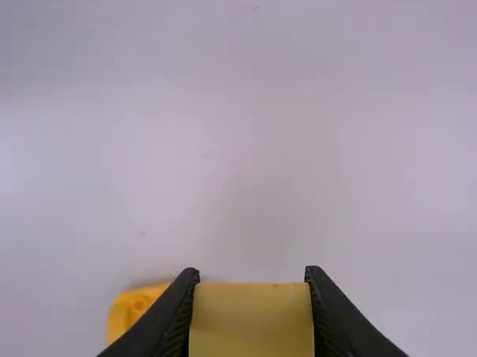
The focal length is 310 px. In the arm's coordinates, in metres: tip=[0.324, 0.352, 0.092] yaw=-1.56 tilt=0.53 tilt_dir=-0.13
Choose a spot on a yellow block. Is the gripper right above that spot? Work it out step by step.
Yellow block: pixel (253, 326)
Spot straight below the gripper: (255, 284)
Error right in the image ≈ -0.002 m
Error up in the image ≈ -0.005 m
Image right, in the arm's axes = (cos(yaw), sin(yaw)) = (cos(-1.56), sin(-1.56)) = (0.011, -1.000)
Image up, in the arm's axes = (-sin(yaw), cos(yaw)) = (1.000, 0.011)
Move = error right · image right + error up · image up = -0.002 · (0.011, -1.000) + (-0.005) · (1.000, 0.011) = (-0.005, 0.002) m
Target = tip + move = (0.324, 0.352) + (-0.005, 0.002) = (0.319, 0.354) m
Length of the move = √((-0.005)² + 0.002²) = 0.005 m
Lined up (within 0.02 m)? 0.005 < 0.02, so yes
